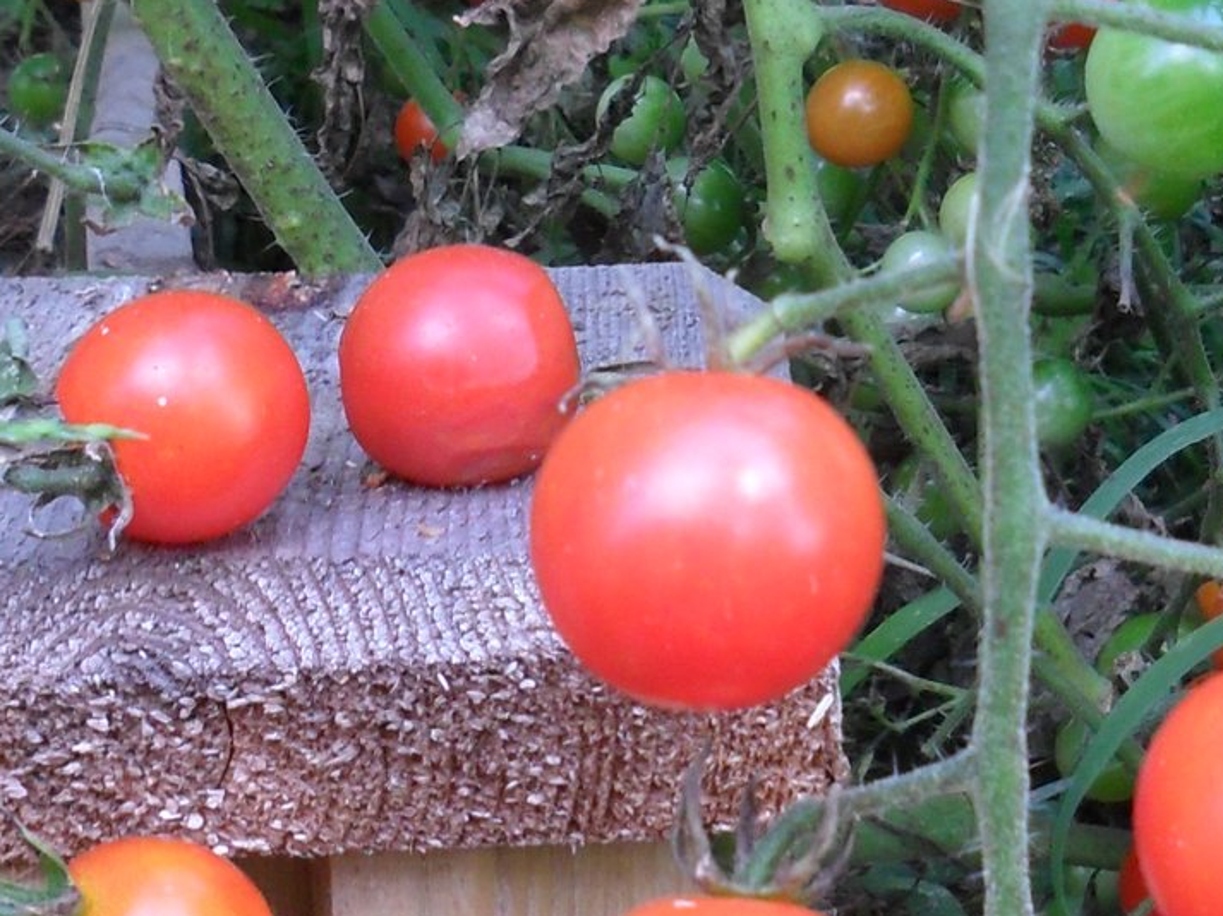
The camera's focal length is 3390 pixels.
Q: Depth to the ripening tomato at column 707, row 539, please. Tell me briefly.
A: Around 27.3 centimetres.
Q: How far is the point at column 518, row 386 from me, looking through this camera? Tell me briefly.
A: Looks like 40.9 centimetres.
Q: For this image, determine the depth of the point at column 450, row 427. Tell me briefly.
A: It's roughly 41.3 centimetres from the lens.
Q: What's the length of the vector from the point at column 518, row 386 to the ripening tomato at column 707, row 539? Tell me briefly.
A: About 13.9 centimetres apart.
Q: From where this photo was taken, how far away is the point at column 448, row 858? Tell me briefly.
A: 39.9 centimetres, roughly.
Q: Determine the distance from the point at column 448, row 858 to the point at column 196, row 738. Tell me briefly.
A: That's roughly 3.8 centimetres.
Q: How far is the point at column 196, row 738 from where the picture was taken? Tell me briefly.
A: 37.8 centimetres.
